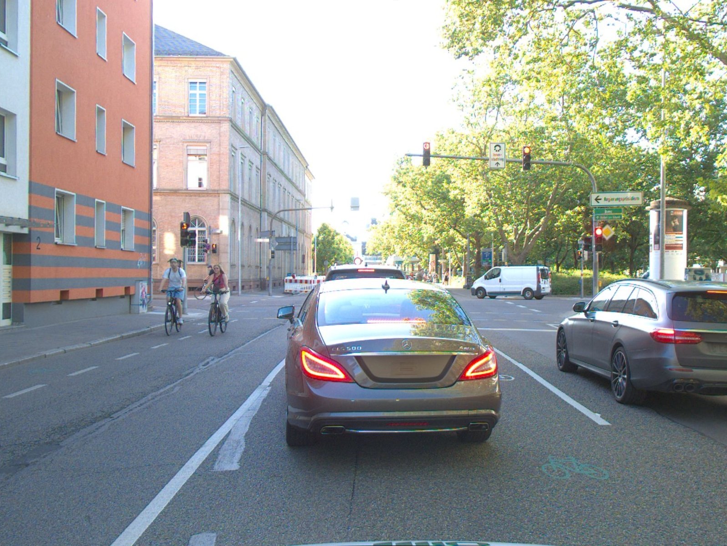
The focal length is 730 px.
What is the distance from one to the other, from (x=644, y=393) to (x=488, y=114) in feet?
143

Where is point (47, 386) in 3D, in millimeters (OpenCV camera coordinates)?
(-4342, 1484, 10291)

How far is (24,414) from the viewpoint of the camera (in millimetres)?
8392

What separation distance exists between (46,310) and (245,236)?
1218 inches

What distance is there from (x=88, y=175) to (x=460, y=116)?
29.9m

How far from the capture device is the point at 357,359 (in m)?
5.67

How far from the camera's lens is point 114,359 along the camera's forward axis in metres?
13.3

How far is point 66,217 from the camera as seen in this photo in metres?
20.8

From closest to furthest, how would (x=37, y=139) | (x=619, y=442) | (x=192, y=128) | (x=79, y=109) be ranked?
(x=619, y=442) → (x=37, y=139) → (x=79, y=109) → (x=192, y=128)

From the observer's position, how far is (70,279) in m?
20.4

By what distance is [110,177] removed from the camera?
23287 millimetres

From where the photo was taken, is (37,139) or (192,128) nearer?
(37,139)

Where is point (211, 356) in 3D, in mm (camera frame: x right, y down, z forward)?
(-2850, 1483, 13877)

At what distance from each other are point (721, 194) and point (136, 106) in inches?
743

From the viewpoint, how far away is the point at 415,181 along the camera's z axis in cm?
7169

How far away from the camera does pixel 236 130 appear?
46.6m

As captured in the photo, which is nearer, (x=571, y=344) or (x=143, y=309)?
(x=571, y=344)

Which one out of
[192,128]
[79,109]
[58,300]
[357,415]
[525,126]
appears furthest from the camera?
[525,126]

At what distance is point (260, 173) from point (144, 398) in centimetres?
4785

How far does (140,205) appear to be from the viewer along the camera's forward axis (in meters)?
26.3

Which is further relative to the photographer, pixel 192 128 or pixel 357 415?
pixel 192 128

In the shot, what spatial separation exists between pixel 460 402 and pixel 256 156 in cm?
5013

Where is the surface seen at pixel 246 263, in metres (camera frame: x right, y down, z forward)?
(-7.96, -0.62, 50.38)
